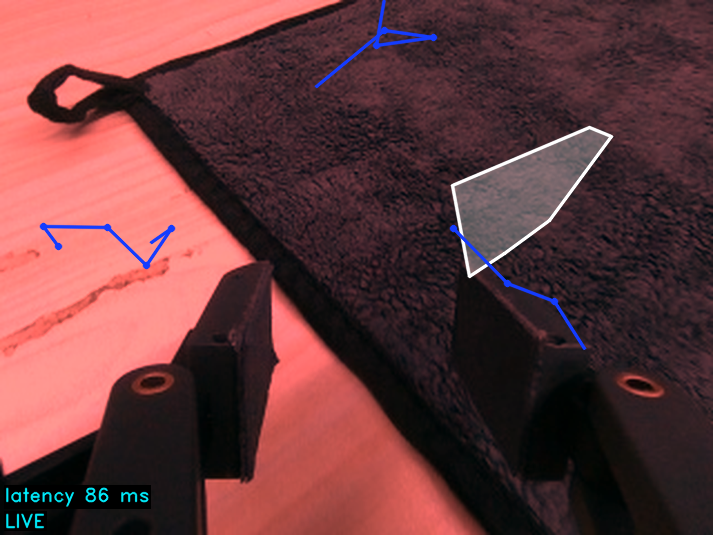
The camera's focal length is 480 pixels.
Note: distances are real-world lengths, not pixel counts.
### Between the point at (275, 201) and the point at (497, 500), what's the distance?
101 mm

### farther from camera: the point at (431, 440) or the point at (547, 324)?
the point at (431, 440)

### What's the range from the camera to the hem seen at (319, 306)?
134 mm

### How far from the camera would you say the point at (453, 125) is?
179 mm

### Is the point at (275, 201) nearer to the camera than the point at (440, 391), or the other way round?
the point at (440, 391)

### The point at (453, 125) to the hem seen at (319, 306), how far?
89 mm

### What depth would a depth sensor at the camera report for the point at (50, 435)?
106 mm

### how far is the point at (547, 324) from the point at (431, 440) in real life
55 mm

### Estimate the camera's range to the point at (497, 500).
112 mm

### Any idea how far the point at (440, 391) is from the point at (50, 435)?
94 mm

